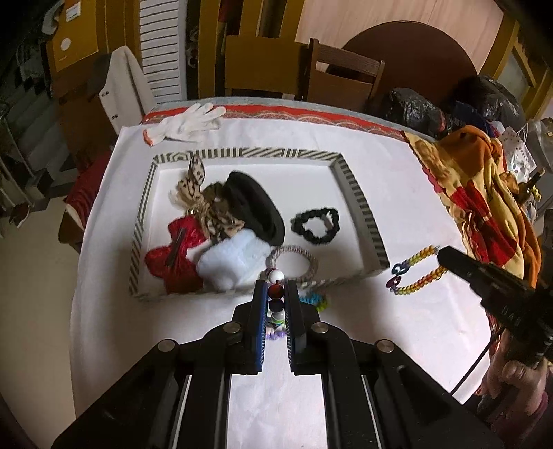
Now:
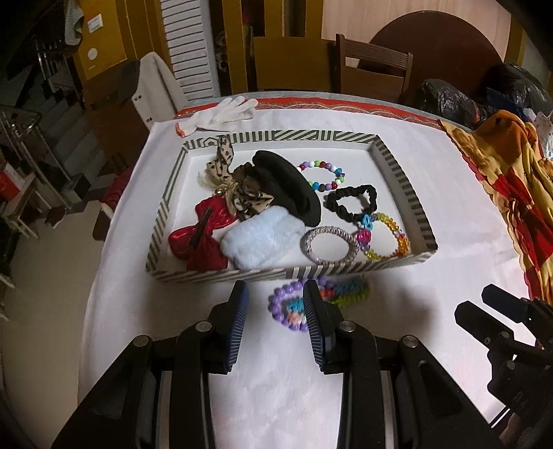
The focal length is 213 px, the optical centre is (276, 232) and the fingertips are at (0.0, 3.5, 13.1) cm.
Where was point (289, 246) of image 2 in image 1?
[256, 267]
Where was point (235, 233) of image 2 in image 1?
[209, 257]
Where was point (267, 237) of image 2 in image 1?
[238, 259]
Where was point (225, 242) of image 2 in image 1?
[200, 265]
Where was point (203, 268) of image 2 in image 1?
[181, 288]
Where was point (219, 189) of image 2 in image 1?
[191, 210]
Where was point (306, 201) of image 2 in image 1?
[272, 226]
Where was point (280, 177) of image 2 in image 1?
[251, 200]
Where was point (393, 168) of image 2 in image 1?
[353, 187]
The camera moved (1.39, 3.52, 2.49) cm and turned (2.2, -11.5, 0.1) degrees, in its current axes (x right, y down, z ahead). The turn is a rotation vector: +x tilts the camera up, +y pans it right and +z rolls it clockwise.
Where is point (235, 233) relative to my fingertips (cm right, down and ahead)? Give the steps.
Match in image 1: (209, 257)
Lens distortion: small
With the camera's turn undone = (209, 257) rotated by (-2.2, 11.5, -0.1) degrees = (254, 264)
Shift in y = 264 - 233 = 31 px
Pixels from centre = 264 - 232 = 32 px
Depth = (focal length * move down - pixels from centre * move ahead) / shift = (213 * 3.52 - 32 * 2.49) / 31 = (749.76 - 79.68) / 31 = 670.08 / 31 = 21.6 cm
Right of the camera: about -4.3 cm
Down from the camera: about 0.2 cm
Offset = (right, down, depth) - fingertips = (-4.3, 0.2, 21.6) - (0.0, 3.5, 13.1) = (-4.3, -3.3, 8.5) cm
Between the fingers? no
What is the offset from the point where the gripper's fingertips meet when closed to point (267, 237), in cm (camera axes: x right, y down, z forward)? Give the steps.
Match in image 1: (238, 259)
Lens distortion: small
With the camera's turn undone = (238, 259) rotated by (-2.2, 11.5, -0.1) degrees = (281, 267)
Shift in y = 267 - 237 = 30 px
Pixels from centre = 267 - 232 = 35 px
Depth = (focal length * move down - pixels from centre * move ahead) / shift = (213 * 3.52 - 35 * 2.49) / 30 = (749.76 - 87.15) / 30 = 662.61 / 30 = 22.1 cm
Right of the camera = (x - centre x) * depth / focal length = (267 - 276) * 22.1 / 213 = -0.9 cm
Down from the camera = (y - centre y) * depth / focal length = (237 - 232) * 22.1 / 213 = 0.5 cm
Offset = (right, down, depth) - fingertips = (-0.9, 0.5, 22.1) - (0.0, 3.5, 13.1) = (-0.9, -3.0, 9.0) cm
Between the fingers? no
